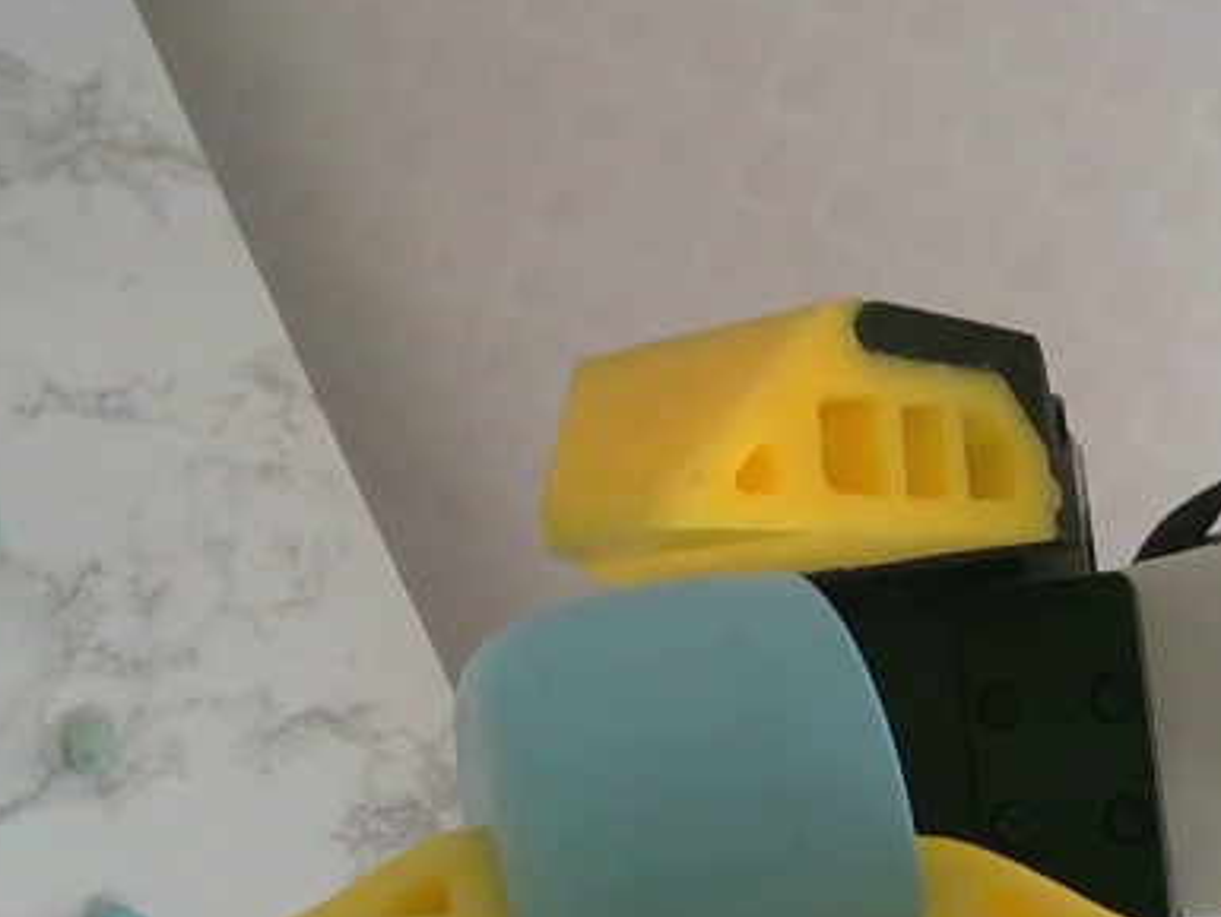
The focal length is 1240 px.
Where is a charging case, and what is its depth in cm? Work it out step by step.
Pixel: (696, 864)
Opposite edges: (509, 914), (907, 804)
Apparent size = √((907 − 509)² + (914 − 804)²) = 413 px
True size ≈ 2.6 cm
Depth = focal length × true size ÷ apparent size = 1240 × 2.6 ÷ 413 = 7.8 cm
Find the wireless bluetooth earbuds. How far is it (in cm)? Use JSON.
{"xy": [90, 737], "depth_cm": 46.4}
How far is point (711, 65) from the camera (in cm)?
65.4
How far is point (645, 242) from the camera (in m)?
0.685
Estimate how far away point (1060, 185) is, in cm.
62.7
